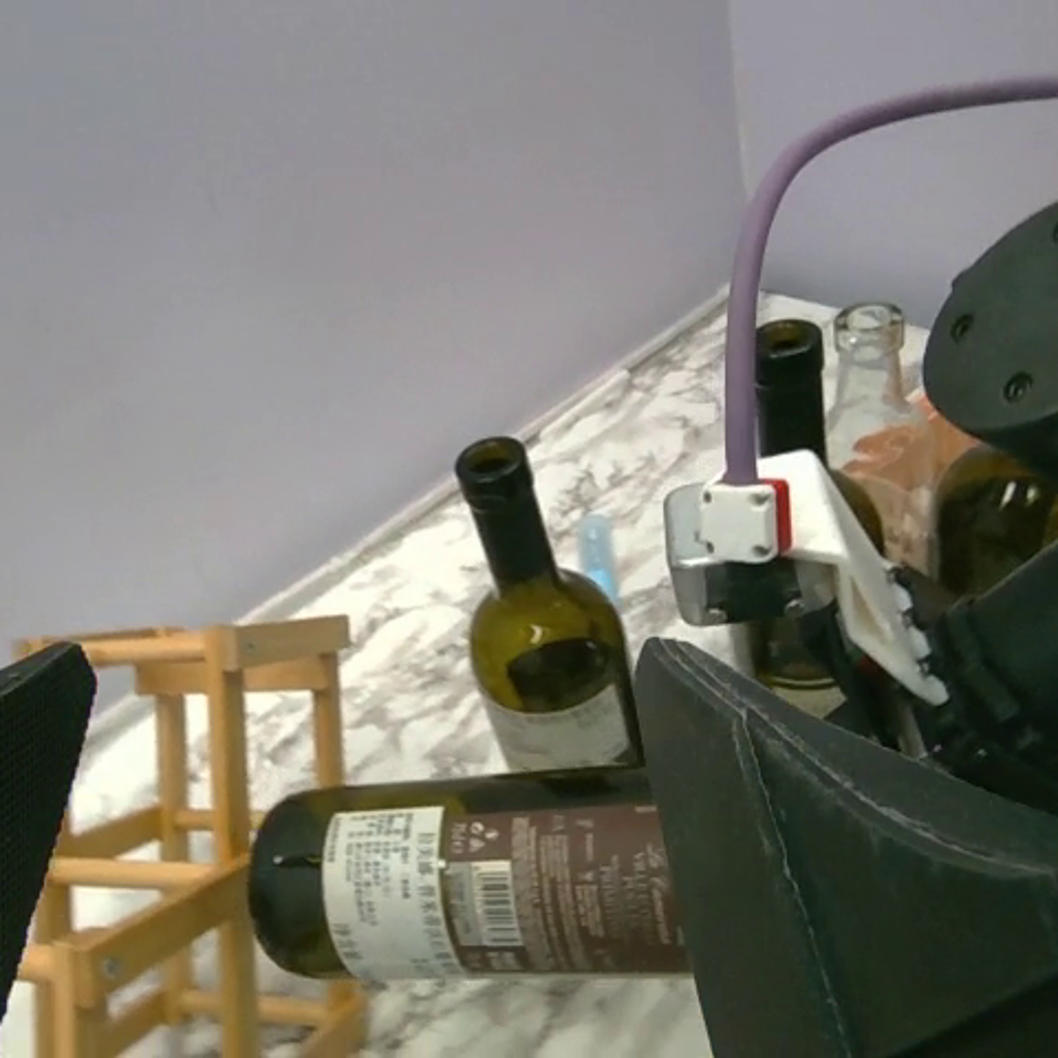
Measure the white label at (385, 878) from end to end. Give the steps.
Real span ≈ 6.0 cm
Edge pixels: (376, 812), (400, 978)
Span in pixels = √((400 - 376)² + (978 - 812)²) = 168 px
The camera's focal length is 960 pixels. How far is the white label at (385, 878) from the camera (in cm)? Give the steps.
Depth = focal length × real span / span in pixels = 960 × 6.0 / 168 = 34.3 cm
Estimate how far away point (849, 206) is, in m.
0.904
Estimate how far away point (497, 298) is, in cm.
85.7
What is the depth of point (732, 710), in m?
0.111
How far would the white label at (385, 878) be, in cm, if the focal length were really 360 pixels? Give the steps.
Depth = focal length × real span / span in pixels = 360 × 6.0 / 168 = 12.9 cm
